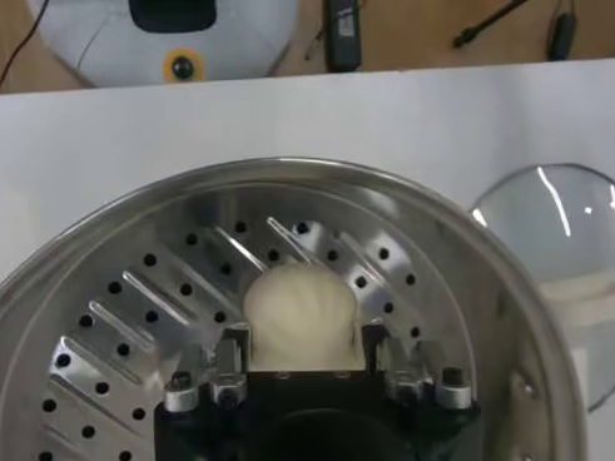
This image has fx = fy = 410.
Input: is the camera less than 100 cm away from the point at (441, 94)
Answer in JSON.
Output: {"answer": true}
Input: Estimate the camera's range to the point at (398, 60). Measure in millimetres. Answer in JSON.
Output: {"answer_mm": 1194}
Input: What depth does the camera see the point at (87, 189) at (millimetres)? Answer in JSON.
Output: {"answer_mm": 337}
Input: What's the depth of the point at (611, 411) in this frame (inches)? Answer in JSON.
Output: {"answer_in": 20.2}
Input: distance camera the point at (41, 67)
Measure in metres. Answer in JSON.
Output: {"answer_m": 1.005}
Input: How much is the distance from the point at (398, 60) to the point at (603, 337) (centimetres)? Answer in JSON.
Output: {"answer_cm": 92.7}
